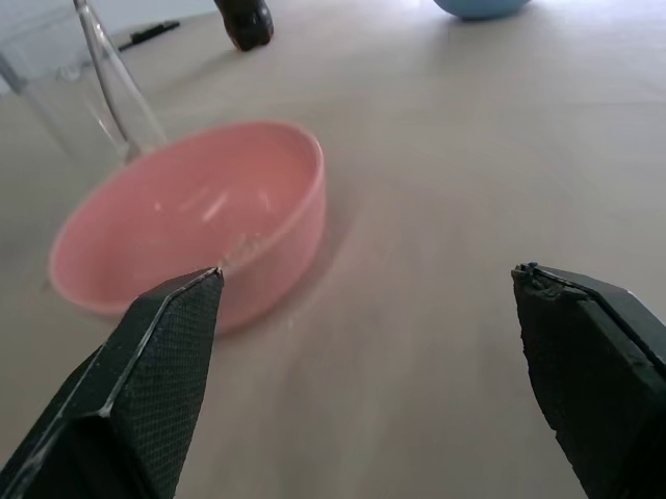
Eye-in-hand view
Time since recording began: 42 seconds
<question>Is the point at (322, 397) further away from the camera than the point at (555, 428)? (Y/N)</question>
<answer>Y</answer>
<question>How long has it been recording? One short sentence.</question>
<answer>It has been recording for 42 seconds.</answer>
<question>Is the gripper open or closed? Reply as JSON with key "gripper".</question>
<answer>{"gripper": "open"}</answer>
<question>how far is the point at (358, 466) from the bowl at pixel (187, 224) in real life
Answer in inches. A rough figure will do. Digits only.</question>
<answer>6</answer>
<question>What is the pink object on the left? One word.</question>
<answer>Bowl</answer>
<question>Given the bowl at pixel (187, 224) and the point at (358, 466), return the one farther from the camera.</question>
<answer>bowl at pixel (187, 224)</answer>
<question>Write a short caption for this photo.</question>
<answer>A pink bowl sits on a pale tabletop between two black gripper fingers.</answer>
